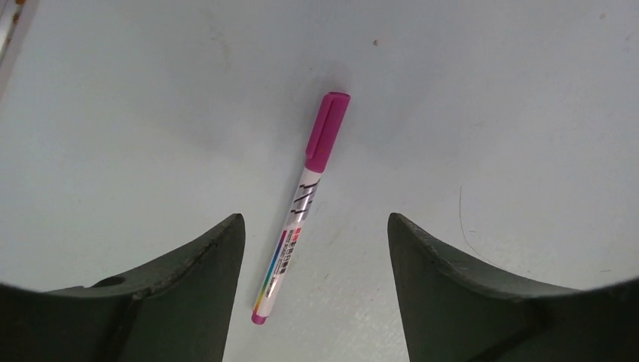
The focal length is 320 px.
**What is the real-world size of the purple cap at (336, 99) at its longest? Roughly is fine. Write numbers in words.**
four centimetres

